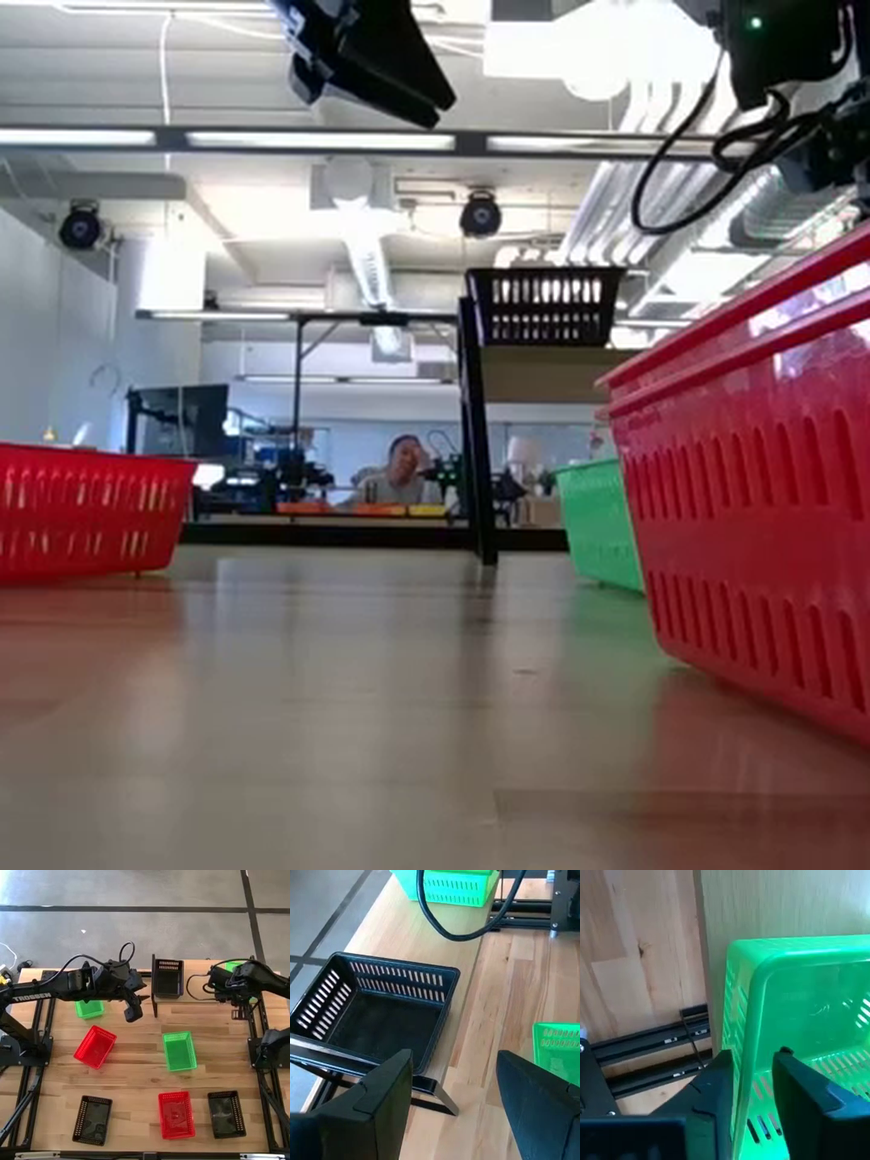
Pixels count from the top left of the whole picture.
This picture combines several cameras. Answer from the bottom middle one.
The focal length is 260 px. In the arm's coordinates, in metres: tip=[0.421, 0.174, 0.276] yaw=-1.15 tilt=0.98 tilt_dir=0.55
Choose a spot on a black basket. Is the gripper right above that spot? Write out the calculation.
Black basket: at (374, 1015)
Going straight down, the gripper lands at: (487, 1157)
Offset right in the picture ≈ -0.110 m
Offset up in the picture ≈ 0.132 m
Picture right, in the arm's axes = (cos(yaw), sin(yaw)) = (cos(-1.15), sin(-1.15)) = (0.408, -0.913)
Picture up, in the arm's axes = (-sin(yaw), cos(yaw)) = (0.913, 0.408)
Move = offset right · picture right + offset up · picture up = -0.110 · (0.408, -0.913) + 0.132 · (0.913, 0.408) = (0.076, 0.154) m
Goal = tip + move = (0.421, 0.174) + (0.076, 0.154) = (0.497, 0.328) m
Length of the move = √(0.076² + 0.154²) = 0.172 m
Lined up (within 0.02 m)? 0.172 ≥ 0.02, so no
